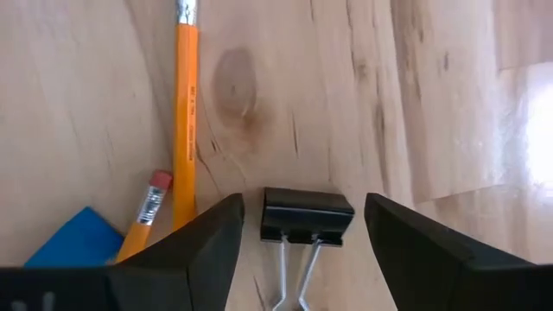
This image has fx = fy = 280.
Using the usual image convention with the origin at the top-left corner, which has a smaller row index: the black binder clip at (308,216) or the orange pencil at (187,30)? the orange pencil
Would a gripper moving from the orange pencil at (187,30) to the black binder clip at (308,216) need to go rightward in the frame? yes
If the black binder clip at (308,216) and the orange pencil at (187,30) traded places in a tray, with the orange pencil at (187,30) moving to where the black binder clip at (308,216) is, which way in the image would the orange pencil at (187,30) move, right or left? right
